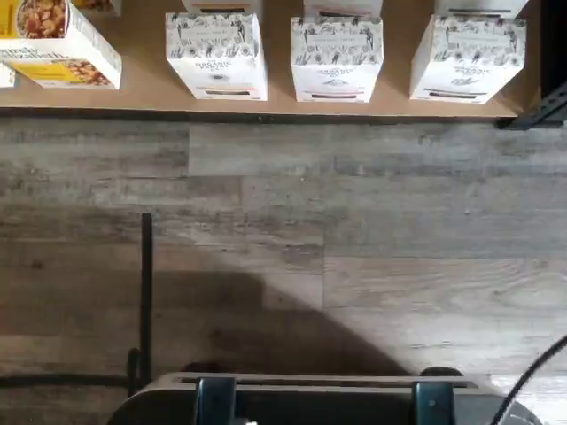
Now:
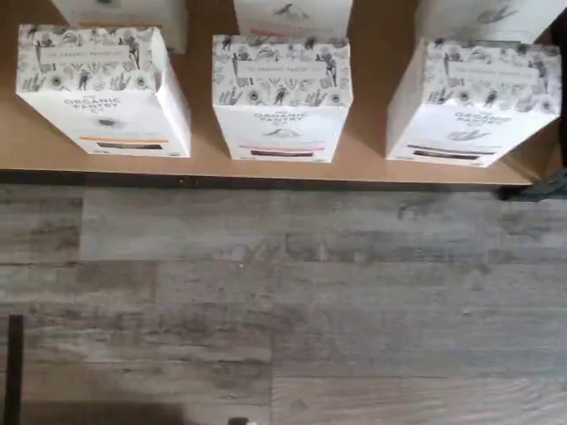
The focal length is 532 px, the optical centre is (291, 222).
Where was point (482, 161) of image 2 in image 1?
[479, 99]
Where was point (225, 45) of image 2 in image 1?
[299, 24]
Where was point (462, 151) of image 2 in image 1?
[463, 93]
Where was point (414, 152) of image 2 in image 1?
[429, 94]
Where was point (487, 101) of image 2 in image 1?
[474, 58]
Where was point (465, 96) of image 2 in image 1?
[459, 55]
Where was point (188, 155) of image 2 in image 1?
[265, 98]
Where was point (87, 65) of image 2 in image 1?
[211, 40]
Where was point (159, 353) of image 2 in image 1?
[246, 240]
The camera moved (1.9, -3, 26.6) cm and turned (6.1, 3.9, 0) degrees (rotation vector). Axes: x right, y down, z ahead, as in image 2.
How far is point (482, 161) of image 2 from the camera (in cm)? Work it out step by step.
Match in image 1: (479, 99)
Lens distortion: small
Corrected for the turn = (479, 99) rotated by (-6.1, -3.9, 0) degrees = (436, 159)
Shift in x = 436 - 482 = -46 px
Pixels from centre = 436 - 291 = 145 px
Depth = (focal length · move right - pixels from centre · move ahead) / shift = (532 · 1.9 - 145 · 26.6) / (-46) = (1010.8 - 3857) / (-46) = -2846.2 / (-46) = 61.9 cm
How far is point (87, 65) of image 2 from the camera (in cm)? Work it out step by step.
Match in image 1: (211, 40)
Lens distortion: small
Corrected for the turn = (211, 40) rotated by (-6.1, -3.9, 0) degrees = (176, 99)
Shift in x = 176 - 87 = 89 px
Pixels from centre = 176 - 291 = -115 px
Depth = (focal length · move right - pixels from centre · move ahead) / shift = (532 · 1.9 - (-115) · 26.6) / 89 = (1010.8 - (-3059)) / 89 = 4069.8 / 89 = 45.7 cm
